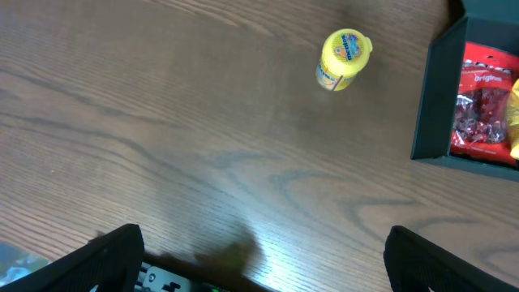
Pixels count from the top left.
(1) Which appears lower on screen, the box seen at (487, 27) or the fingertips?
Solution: The fingertips are lower in the camera image.
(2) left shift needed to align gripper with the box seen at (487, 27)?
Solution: no
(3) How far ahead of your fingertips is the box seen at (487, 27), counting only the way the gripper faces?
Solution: It's 0.288 m.
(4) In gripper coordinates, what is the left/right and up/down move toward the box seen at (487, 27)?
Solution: Go 0.282 m to the right and 0.062 m up.
